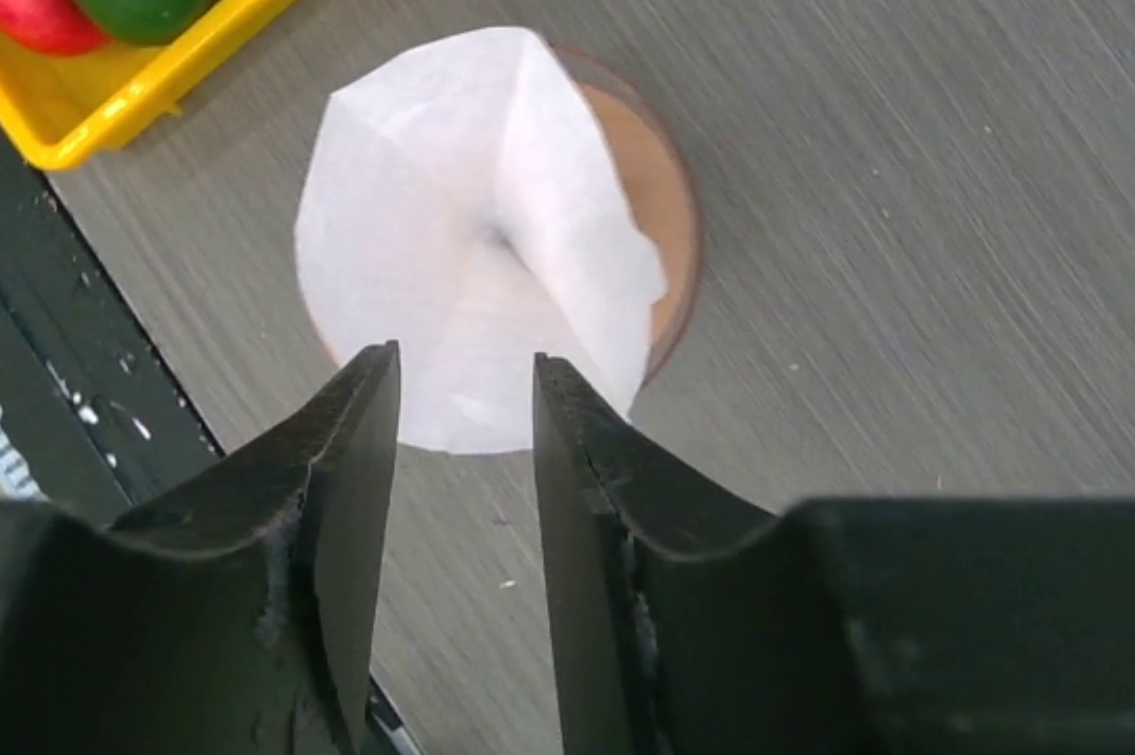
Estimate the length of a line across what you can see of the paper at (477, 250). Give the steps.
Real span ≈ 9.0 cm
Endpoints: (317, 324), (620, 185)
Apparent span = √((620 − 317)² + (324 − 185)²) = 333 px
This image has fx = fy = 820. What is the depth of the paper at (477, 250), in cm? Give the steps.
Distance = focal length × real span / apparent span = 820 × 9.0 / 333 = 22.2 cm
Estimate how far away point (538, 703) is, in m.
0.454
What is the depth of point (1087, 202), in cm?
40.6
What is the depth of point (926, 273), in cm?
41.7
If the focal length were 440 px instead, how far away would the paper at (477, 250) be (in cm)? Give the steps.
Distance = focal length × real span / apparent span = 440 × 9.0 / 333 = 11.9 cm
